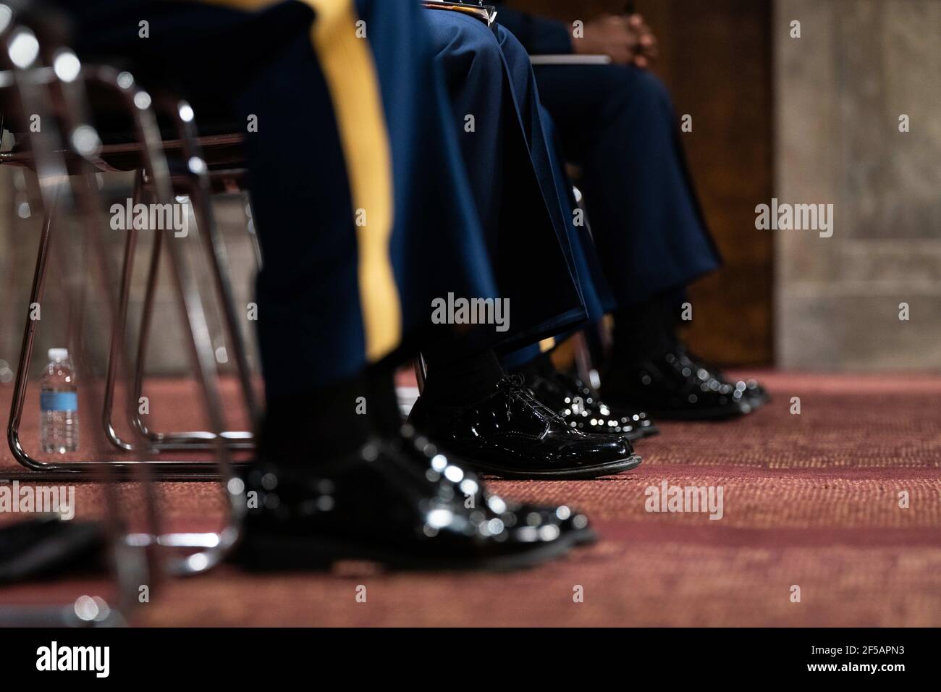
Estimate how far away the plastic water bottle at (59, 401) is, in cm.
708.6
